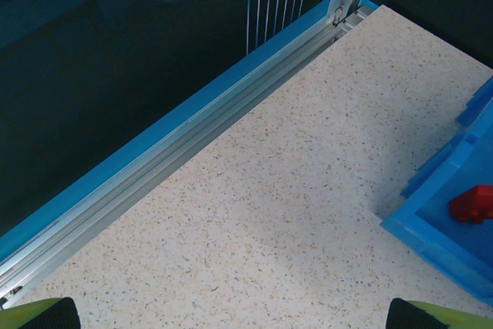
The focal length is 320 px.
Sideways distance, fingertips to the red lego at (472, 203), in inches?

That's 9.4 inches to the right.

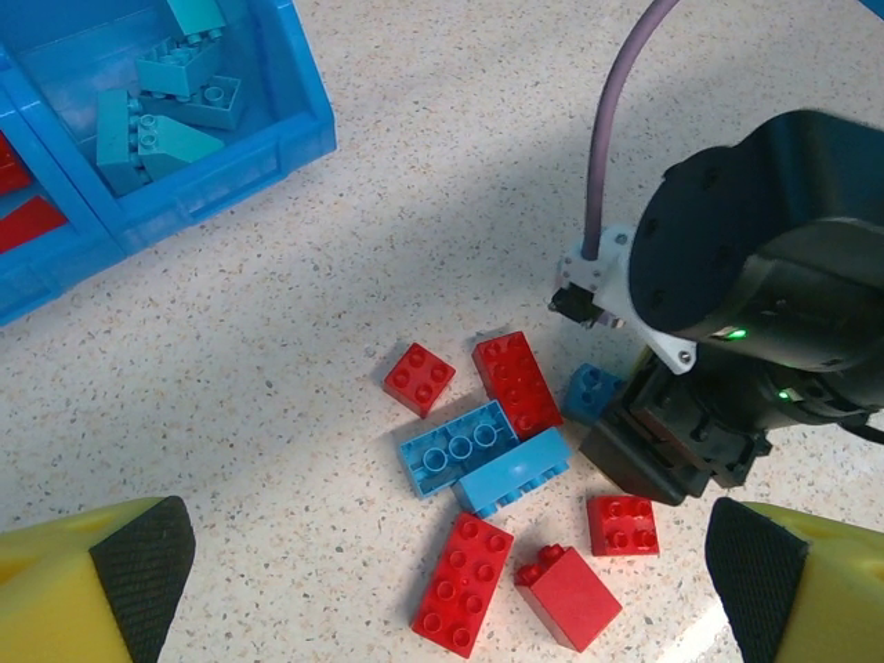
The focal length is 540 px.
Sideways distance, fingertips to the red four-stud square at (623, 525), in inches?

That's 3.8 inches to the right.

